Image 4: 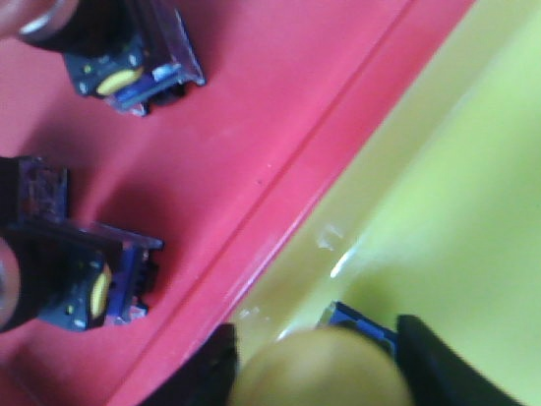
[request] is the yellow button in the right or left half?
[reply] left
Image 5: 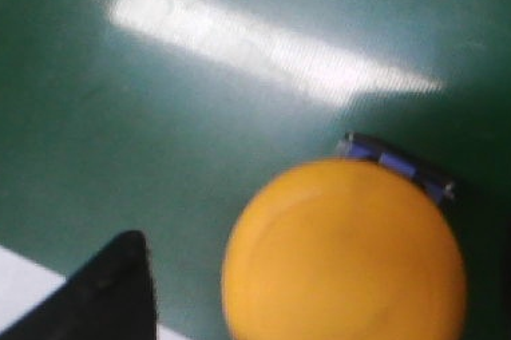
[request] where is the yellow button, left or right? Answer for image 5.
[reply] right
